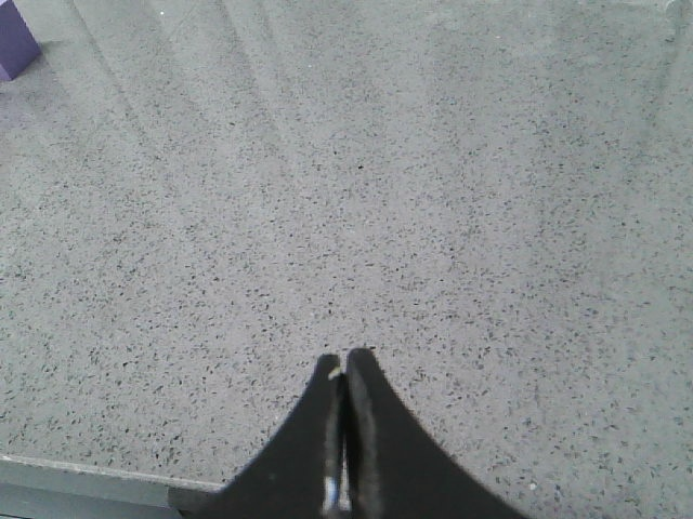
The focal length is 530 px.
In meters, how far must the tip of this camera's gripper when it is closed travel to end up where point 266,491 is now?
0.05

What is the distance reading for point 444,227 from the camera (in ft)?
1.04

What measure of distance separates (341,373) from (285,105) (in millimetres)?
370

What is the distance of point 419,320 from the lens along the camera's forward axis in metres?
0.28

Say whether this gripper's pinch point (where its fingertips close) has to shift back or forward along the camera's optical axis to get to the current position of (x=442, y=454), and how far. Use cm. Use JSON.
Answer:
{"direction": "back", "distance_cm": 4.2}

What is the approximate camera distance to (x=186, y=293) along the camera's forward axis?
0.31m

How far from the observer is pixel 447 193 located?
33.7 centimetres

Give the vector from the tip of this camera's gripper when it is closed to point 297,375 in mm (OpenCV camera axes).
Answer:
(-26, 32, 147)

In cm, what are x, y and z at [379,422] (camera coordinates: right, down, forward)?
(0.6, 2.7, 8.3)

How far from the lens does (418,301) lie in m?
0.28

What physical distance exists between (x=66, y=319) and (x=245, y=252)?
0.11 meters

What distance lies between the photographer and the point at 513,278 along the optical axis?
0.28m

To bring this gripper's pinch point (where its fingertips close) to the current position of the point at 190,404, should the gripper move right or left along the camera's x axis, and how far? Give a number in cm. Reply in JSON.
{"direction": "left", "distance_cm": 7.8}

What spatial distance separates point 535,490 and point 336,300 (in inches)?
5.16

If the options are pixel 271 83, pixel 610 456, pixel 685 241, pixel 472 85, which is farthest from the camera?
pixel 271 83

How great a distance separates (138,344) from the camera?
0.29 metres

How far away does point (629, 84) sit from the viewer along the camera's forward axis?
15.12 inches

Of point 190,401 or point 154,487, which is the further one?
point 190,401

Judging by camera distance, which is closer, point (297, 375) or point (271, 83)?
point (297, 375)

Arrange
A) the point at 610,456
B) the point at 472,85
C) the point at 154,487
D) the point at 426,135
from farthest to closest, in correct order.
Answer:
the point at 472,85 → the point at 426,135 → the point at 154,487 → the point at 610,456

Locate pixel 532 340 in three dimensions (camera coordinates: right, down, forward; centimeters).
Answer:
(9.1, 4.5, 25.7)

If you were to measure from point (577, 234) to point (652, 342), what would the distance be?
2.87 inches

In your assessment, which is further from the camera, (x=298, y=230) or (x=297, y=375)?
(x=298, y=230)

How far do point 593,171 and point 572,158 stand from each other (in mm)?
17

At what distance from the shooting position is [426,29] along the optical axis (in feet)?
1.61

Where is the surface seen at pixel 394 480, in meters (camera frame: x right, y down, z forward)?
(0.006, 0.029, 0.068)

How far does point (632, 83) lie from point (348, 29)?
0.846 ft
